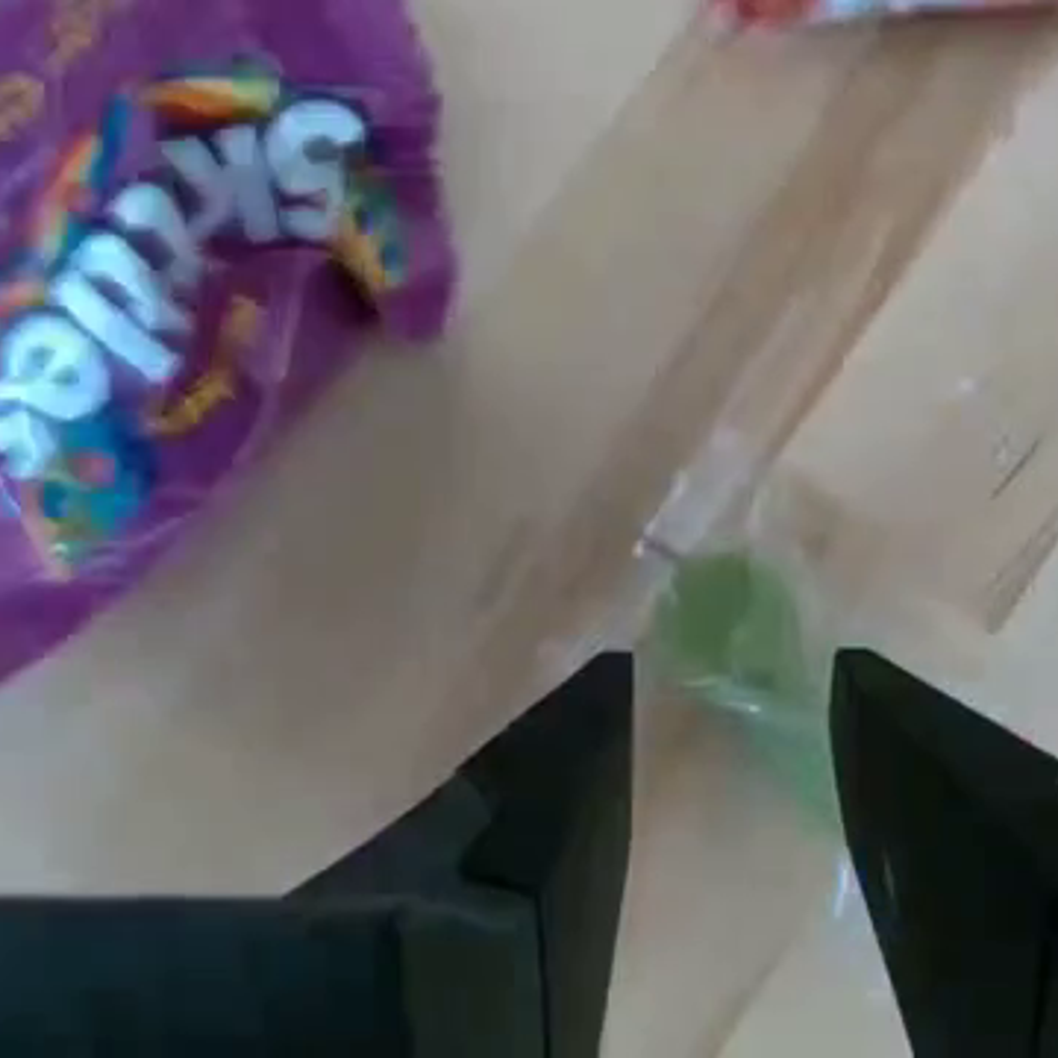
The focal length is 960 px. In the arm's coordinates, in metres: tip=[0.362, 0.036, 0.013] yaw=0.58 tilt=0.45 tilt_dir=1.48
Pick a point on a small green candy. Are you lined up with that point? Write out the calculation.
Small green candy: pixel (742, 648)
Where the gripper would land: (693, 670)
Offset right in the picture ≈ 0.007 m
Offset up in the picture ≈ 0.003 m
Picture right, in the arm's axes = (cos(yaw), sin(yaw)) = (cos(0.58), sin(0.58)) = (0.836, 0.548)
Picture up, in the arm's axes = (-sin(yaw), cos(yaw)) = (-0.548, 0.836)
Move = offset right × picture right + offset up × picture up = 0.007 × (0.836, 0.548) + 0.003 × (-0.548, 0.836) = (0.004, 0.006) m
Target = tip + move = (0.362, 0.036) + (0.004, 0.006) = (0.366, 0.042) m
Distance to move = √(0.004² + 0.006²) = 0.007 m
Lined up (within 0.02 m)? 0.007 < 0.02, so yes
